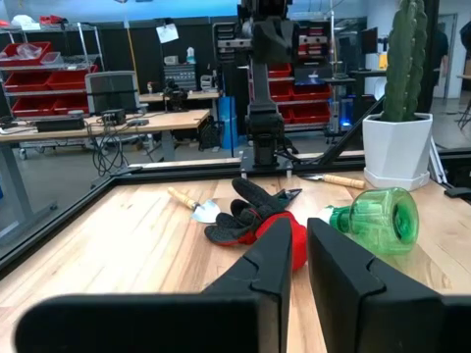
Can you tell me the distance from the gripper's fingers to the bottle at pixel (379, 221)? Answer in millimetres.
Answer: 316 millimetres
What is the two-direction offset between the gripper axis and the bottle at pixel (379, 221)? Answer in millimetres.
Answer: right: 124 millimetres, then down: 130 millimetres
